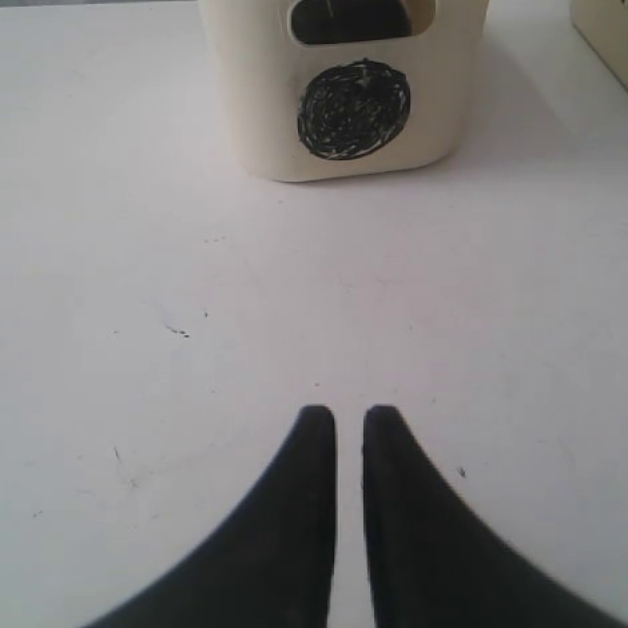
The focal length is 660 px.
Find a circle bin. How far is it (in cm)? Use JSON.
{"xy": [346, 80], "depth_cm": 36.0}
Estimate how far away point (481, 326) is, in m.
0.322
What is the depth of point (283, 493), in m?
0.087
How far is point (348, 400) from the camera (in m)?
0.288
